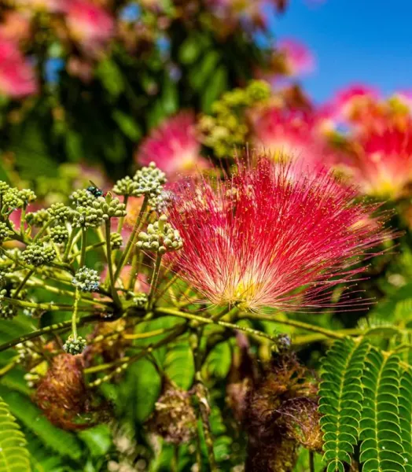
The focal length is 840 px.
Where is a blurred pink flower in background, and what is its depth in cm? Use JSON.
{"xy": [291, 138], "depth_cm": 32.7}
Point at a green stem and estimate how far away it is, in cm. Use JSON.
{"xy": [214, 322], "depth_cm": 19.2}
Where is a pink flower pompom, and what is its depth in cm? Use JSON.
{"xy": [270, 237], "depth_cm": 18.5}
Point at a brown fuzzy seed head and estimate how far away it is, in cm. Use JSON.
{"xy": [63, 392], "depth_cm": 20.1}
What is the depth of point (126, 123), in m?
0.47
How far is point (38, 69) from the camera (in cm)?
47.8
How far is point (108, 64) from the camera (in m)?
0.48
